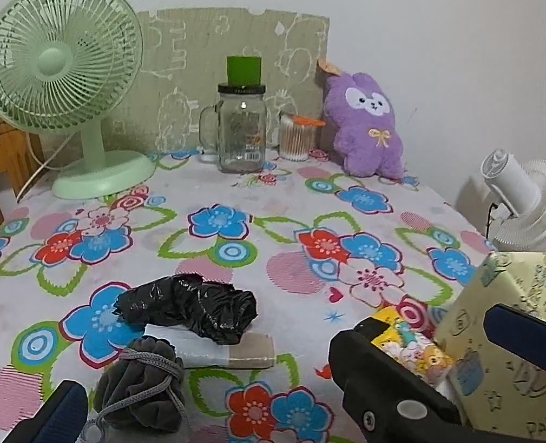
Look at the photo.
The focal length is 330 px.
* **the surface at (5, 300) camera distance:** 0.237 metres
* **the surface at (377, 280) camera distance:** 0.313 metres
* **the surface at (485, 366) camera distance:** 0.171 metres
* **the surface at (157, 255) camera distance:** 0.318 metres
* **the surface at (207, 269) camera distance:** 0.302 metres
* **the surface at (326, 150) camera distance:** 0.671 metres
